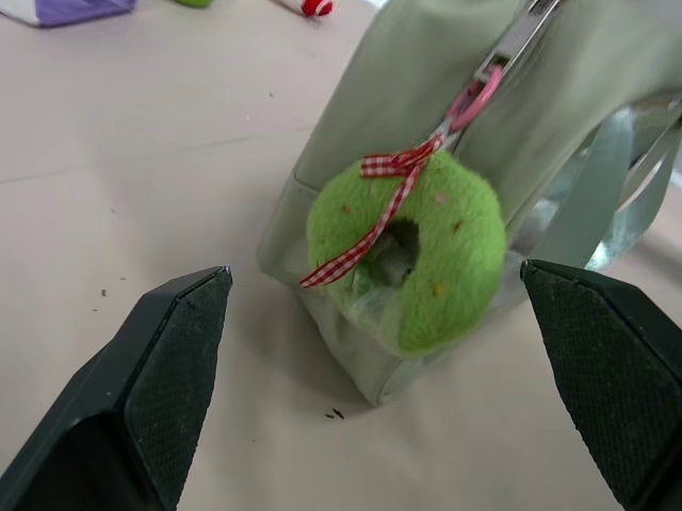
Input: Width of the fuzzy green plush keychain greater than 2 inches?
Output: Yes.
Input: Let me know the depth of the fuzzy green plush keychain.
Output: 4.7 inches.
